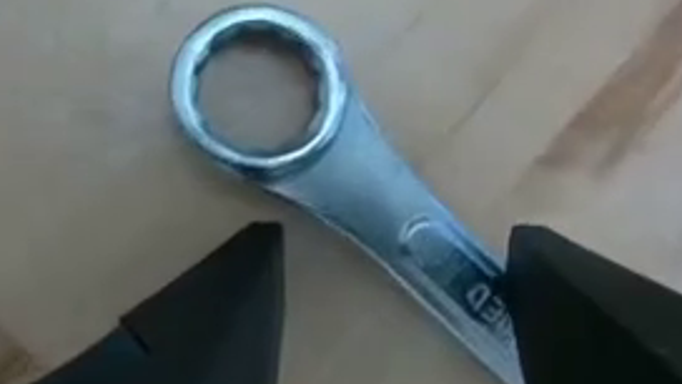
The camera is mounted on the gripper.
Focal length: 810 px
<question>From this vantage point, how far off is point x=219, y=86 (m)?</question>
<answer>0.096 m</answer>
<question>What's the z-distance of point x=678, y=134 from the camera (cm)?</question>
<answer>10.7 cm</answer>
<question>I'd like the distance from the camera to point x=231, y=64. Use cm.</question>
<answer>9.7 cm</answer>
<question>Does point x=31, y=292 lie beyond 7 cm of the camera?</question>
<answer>Yep</answer>
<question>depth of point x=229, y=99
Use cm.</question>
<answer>9.6 cm</answer>
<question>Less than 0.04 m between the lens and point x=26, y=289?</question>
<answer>Nope</answer>
